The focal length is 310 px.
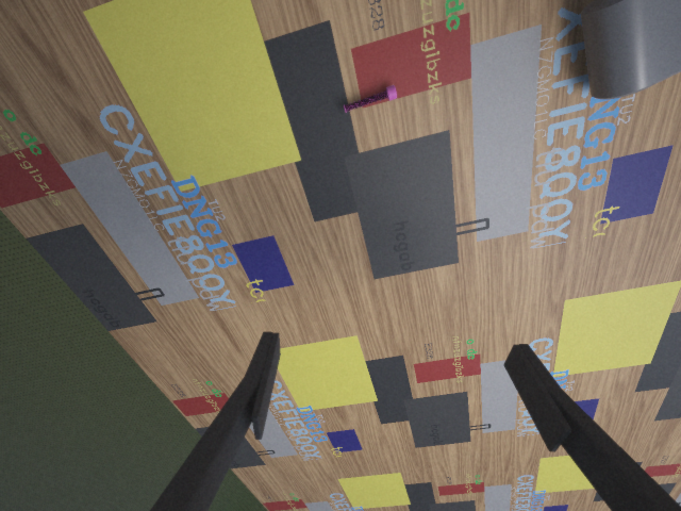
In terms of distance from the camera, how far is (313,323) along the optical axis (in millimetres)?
237

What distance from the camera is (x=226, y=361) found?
0.26m

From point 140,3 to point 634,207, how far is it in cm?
27.9

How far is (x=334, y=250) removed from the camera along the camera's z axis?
7.98 inches

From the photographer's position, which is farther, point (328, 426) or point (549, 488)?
point (549, 488)

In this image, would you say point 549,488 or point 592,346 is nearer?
point 592,346

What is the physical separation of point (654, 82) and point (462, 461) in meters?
0.37

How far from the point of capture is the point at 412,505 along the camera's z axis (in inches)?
15.83

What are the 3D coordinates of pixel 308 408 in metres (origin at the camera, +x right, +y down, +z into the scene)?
(-0.031, 0.145, 0.295)

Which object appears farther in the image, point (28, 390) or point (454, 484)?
point (28, 390)

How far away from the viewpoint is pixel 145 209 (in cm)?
19.0

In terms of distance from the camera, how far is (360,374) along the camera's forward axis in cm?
26.7

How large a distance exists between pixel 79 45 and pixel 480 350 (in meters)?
0.31

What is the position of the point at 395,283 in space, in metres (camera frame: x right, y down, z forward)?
(0.038, 0.020, 0.216)

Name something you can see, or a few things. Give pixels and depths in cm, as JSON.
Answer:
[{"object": "plug", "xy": [630, 45], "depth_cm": 12.3}, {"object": "bolt", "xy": [375, 98], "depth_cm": 15.2}]

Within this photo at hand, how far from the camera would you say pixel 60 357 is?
4.248 feet

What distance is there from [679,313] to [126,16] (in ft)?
1.26

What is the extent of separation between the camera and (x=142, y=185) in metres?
0.18
